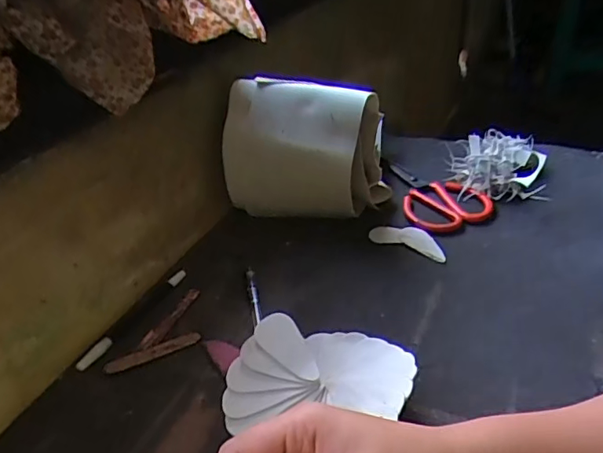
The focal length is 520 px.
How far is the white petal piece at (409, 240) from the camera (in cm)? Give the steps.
Edge pixels: (368, 233), (445, 256)
True size ≈ 9.1 cm
Size in the image = sqrt((445 - 368)^2 + (256 - 233)^2) = 80 px
Distance from the camera = focal length * true size / size in the image = 520 * 9.1 / 80 = 59.1 cm
